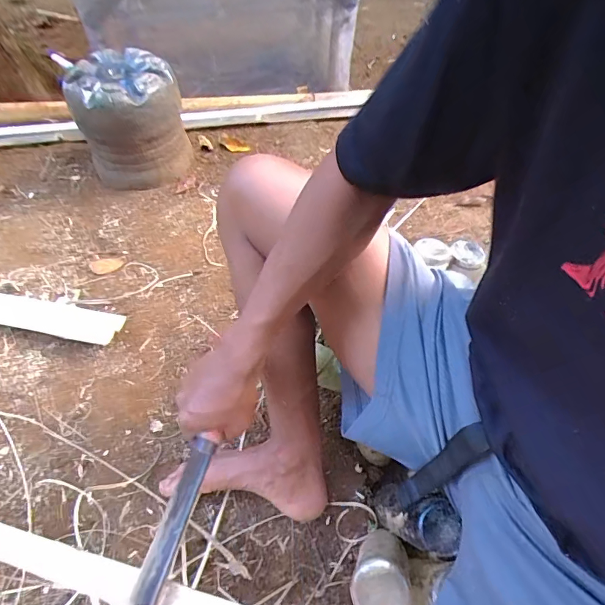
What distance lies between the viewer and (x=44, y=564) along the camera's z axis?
452 mm

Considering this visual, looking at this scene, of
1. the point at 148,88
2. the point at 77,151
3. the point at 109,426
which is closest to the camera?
the point at 109,426

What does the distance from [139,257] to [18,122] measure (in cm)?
77.2

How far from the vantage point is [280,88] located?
1517mm

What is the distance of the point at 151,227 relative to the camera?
1.008m

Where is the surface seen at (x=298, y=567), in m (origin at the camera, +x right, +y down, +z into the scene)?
(-0.006, 0.370, 0.586)

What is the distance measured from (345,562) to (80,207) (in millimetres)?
989

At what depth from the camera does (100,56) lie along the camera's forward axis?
3.319 feet

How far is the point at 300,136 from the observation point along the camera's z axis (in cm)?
121.9

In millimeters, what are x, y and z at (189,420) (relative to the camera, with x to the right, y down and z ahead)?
(-116, 121, 432)

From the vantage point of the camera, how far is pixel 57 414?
721mm

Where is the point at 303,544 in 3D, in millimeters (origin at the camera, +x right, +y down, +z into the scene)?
(1, 345, 598)

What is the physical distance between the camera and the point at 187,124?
126.0 centimetres

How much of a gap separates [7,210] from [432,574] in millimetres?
1210

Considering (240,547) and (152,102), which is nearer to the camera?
(240,547)

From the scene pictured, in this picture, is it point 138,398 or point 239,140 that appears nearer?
point 138,398

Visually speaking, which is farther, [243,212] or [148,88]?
[148,88]

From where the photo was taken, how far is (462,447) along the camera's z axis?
14.33 inches

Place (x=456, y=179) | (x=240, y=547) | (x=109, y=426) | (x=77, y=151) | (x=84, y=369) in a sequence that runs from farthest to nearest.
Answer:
(x=77, y=151), (x=84, y=369), (x=109, y=426), (x=240, y=547), (x=456, y=179)

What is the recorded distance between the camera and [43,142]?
1.263 m

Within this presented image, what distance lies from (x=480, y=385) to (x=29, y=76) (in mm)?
1989

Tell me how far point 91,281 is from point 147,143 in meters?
0.350

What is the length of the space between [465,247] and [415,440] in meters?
0.378
